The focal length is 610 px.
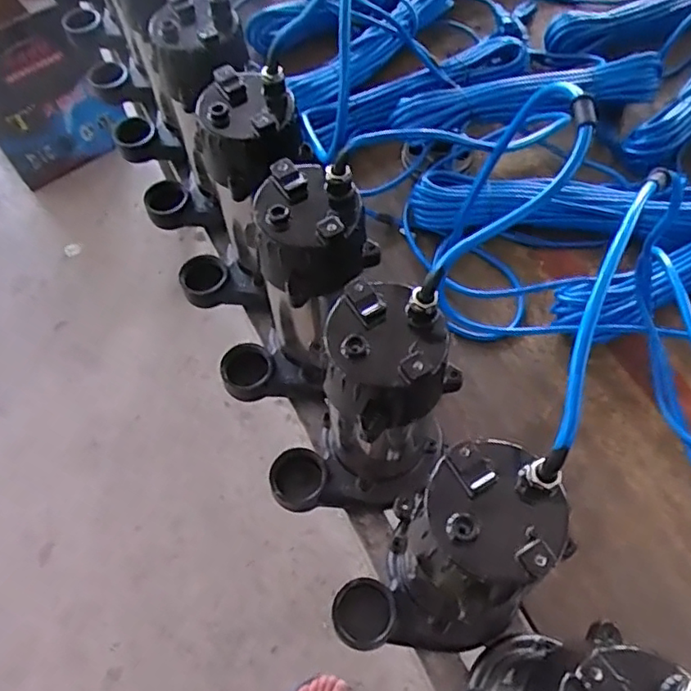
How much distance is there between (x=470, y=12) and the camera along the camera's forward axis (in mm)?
974

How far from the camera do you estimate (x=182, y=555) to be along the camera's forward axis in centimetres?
131.2

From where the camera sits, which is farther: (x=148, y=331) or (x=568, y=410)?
(x=148, y=331)

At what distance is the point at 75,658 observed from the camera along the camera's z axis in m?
1.272

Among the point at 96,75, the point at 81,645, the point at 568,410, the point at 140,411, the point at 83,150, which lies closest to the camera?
the point at 568,410

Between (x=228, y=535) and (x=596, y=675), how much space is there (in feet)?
3.704

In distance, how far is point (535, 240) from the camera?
2.389ft

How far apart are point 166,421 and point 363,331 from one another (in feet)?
3.770

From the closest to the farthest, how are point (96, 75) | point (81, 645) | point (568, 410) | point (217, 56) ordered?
point (568, 410), point (217, 56), point (96, 75), point (81, 645)

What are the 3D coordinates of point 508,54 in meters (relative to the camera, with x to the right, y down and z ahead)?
(0.234, -0.416, 0.869)

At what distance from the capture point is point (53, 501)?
4.477 ft

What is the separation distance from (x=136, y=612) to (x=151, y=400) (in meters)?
0.472

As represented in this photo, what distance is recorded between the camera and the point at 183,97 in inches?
24.50

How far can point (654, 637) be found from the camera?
53.4cm

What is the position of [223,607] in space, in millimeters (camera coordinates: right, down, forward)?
(-263, 561, 1303)

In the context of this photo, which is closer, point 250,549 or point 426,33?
point 426,33

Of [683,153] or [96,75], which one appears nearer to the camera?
[683,153]

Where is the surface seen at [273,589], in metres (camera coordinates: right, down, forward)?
(-0.154, 0.524, 1.303)

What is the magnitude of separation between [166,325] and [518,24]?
1.021 meters

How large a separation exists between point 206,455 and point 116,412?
240 mm

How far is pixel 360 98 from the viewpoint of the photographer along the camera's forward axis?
79.3 cm

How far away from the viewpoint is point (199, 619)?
128.6 cm

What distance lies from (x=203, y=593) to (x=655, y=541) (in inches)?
39.53
